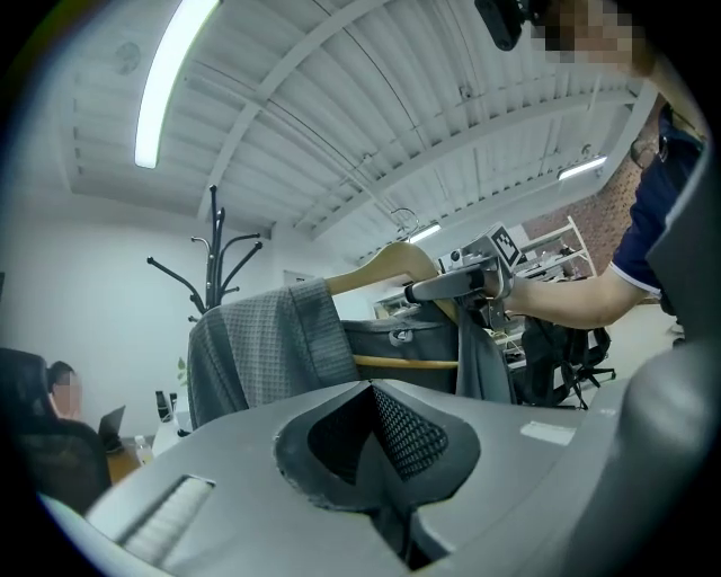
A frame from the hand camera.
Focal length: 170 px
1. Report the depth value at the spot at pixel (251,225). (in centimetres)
182.3 centimetres
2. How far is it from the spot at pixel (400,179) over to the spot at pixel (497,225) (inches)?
69.1 inches
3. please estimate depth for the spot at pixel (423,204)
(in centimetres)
225.5 centimetres
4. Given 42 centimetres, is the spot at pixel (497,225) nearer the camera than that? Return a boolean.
True
